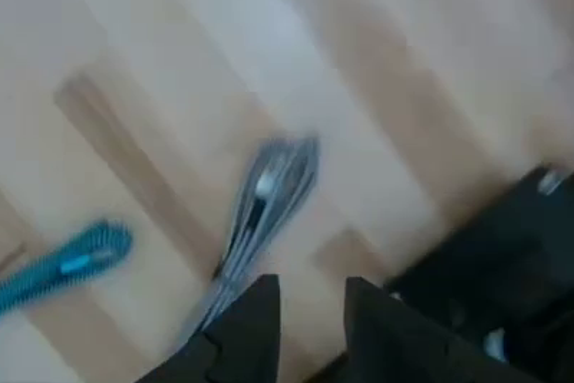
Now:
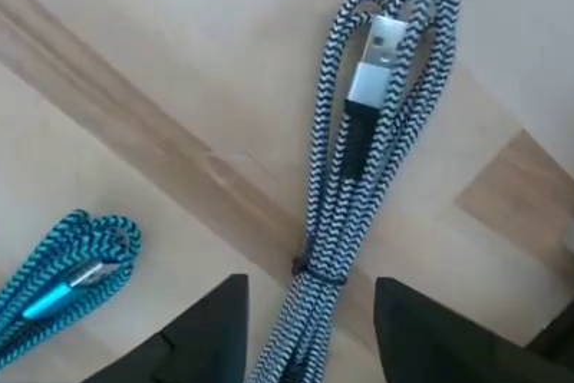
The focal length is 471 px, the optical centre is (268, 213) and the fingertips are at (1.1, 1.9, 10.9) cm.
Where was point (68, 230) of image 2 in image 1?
[97, 226]
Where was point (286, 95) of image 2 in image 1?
[224, 182]
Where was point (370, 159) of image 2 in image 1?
[260, 222]
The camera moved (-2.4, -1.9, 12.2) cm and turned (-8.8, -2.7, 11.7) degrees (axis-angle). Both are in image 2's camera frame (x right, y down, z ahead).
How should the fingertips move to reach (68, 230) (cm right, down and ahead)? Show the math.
Match in image 1: (97, 226)
Lens distortion: small
Corrected for the turn = (97, 226) rotated by (8.8, 2.7, -11.7) degrees = (120, 186)
Disparity in x = 120 − 68 = 52 px
Pixels from centre = 120 − 268 = -148 px
Depth = (focal length × move right − pixels from centre × move ahead) ÷ disparity = (471 × (-2.4) − (-148) × 12.2) ÷ 52 = (-1130.4 − (-1805.6)) ÷ 52 = 675.2 ÷ 52 = 13.0 cm
Right of the camera = (x − centre x) × depth ÷ focal length = (68 − 268) × 13.0 ÷ 471 = -5.5 cm
Down from the camera = (y − centre y) × depth ÷ focal length = (230 − 213) × 13.0 ÷ 471 = 0.5 cm
Offset = (right, down, depth) − fingertips = (-5.5, 0.5, 13.0) − (1.1, 1.9, 10.9) = (-6.6, -1.4, 2.1) cm
Would closing now pinch that exact spot? no
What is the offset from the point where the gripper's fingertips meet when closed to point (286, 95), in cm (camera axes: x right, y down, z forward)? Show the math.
Match in image 1: (224, 182)
Lens distortion: small
Corrected for the turn = (224, 182) rotated by (8.8, 2.7, -11.7) degrees = (233, 116)
Disparity in x = 233 − 286 = -53 px
Pixels from centre = 233 − 268 = -35 px
Depth = (focal length × move right − pixels from centre × move ahead) ÷ disparity = (471 × (-2.4) − (-35) × 12.2) ÷ (-53) = (-1130.4 − (-427)) ÷ (-53) = -703.4 ÷ (-53) = 13.3 cm
Right of the camera = (x − centre x) × depth ÷ focal length = (286 − 268) × 13.3 ÷ 471 = 0.5 cm
Down from the camera = (y − centre y) × depth ÷ focal length = (95 − 213) × 13.3 ÷ 471 = -3.3 cm
Offset = (right, down, depth) − fingertips = (0.5, -3.3, 13.3) − (1.1, 1.9, 10.9) = (-0.6, -5.2, 2.4) cm
Would closing now pinch that exact spot? no
